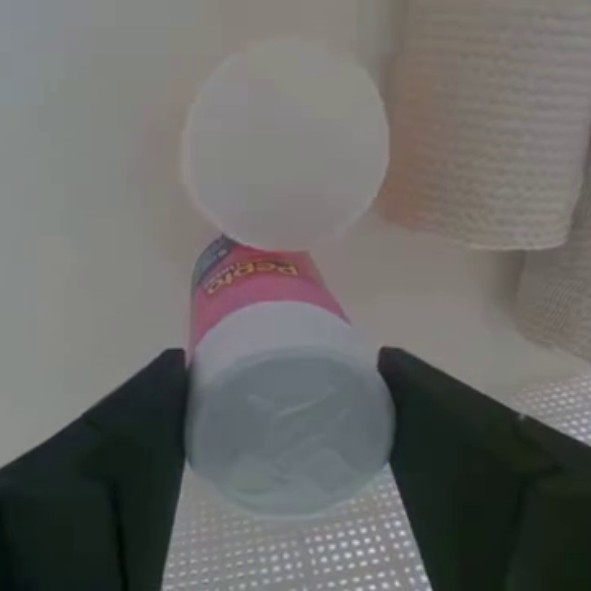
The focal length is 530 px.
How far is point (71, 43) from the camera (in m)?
0.148
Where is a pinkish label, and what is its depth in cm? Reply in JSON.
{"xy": [245, 276], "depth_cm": 11.0}
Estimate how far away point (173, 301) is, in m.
0.179
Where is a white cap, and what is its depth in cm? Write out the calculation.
Position in the image: (284, 138)
Endpoints: (252, 246), (319, 46)
Size in pixels = sqrt((319 - 252)^2 + (246 - 46)^2) = 211 px
True size ≈ 3.9 cm
Depth = focal length * true size / size in pixels = 530 * 3.9 / 211 = 9.8 cm
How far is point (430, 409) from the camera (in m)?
0.080
